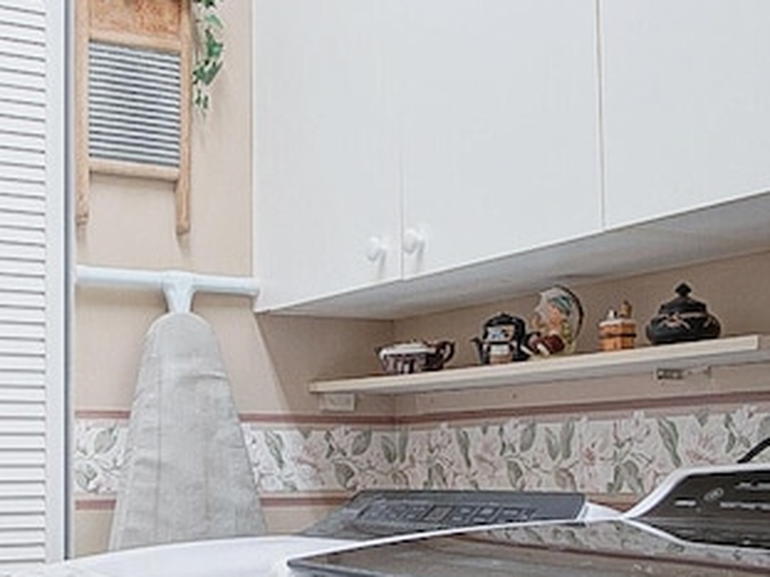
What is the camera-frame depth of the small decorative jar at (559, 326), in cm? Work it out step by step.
Opposite edges: (555, 287), (555, 356)
Actual span across the line of sight ≈ 11.1 cm
Span in the image = 356 - 287 = 69 px
Focal length ≈ 1400 px
Depth = focal length · actual span / span in the image = 1400 · 11.1 / 69 = 225.2 cm
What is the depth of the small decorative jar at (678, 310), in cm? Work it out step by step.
Opposite edges: (644, 329), (722, 329)
Actual span across the line of sight ≈ 10.8 cm
Span in the image = 722 - 644 = 78 px
Depth = focal length · actual span / span in the image = 1400 · 10.8 / 78 = 193.8 cm
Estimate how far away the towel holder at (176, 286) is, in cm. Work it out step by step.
Opposite edges: (72, 280), (256, 299)
Actual span across the line of sight ≈ 34.2 cm
Span in the image = √((256 - 72)² + (299 - 280)²) = 185 px
Depth = focal length · actual span / span in the image = 1400 · 34.2 / 185 = 258.8 cm
